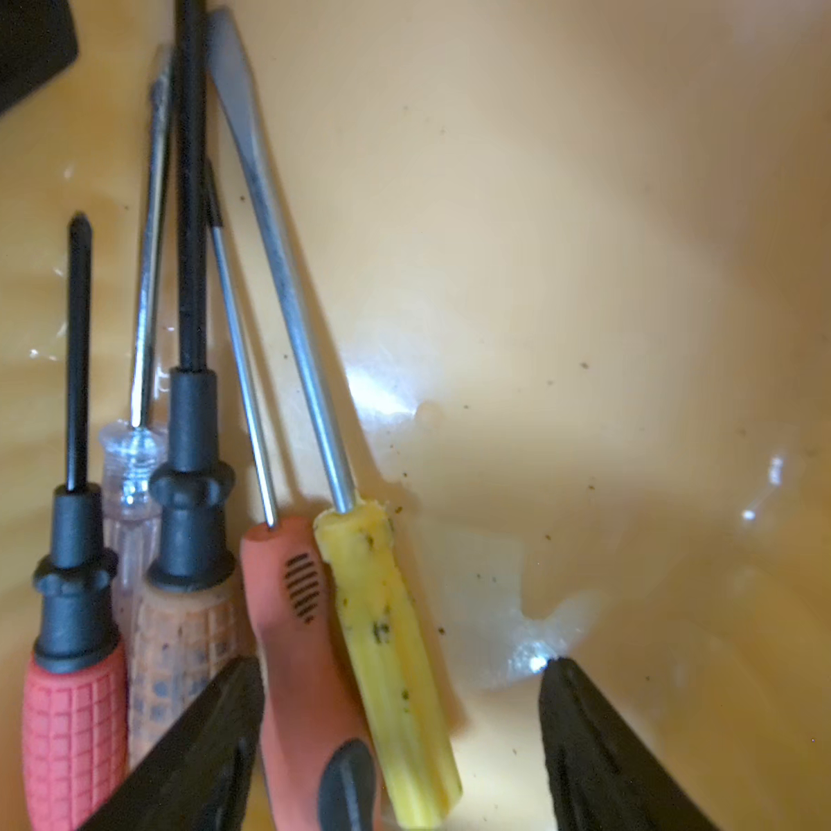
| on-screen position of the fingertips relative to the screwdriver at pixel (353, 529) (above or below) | below |
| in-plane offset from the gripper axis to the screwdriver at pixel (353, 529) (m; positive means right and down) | -0.007, -0.025 |
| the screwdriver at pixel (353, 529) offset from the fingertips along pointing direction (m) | 0.015 |
